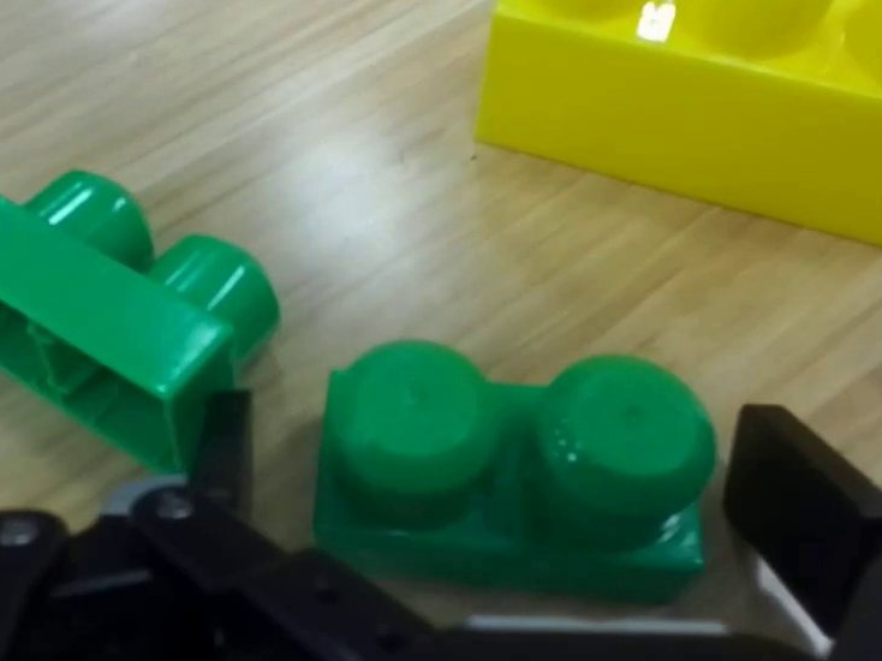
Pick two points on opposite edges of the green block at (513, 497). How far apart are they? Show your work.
Physical size ≈ 3.3 cm
Edge pixels: (505, 588), (524, 385)
Size in pixels = sqrt((524 - 505)^2 + (588 - 385)^2) = 204 px
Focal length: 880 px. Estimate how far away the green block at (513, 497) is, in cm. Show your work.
Depth = focal length * physical size / size in pixels = 880 * 3.3 / 204 = 14.2 cm
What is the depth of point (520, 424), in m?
0.14
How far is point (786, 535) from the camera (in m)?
0.14
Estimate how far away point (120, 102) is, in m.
0.22
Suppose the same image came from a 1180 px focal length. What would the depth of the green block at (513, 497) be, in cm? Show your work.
Depth = focal length * physical size / size in pixels = 1180 * 3.3 / 204 = 19.1 cm
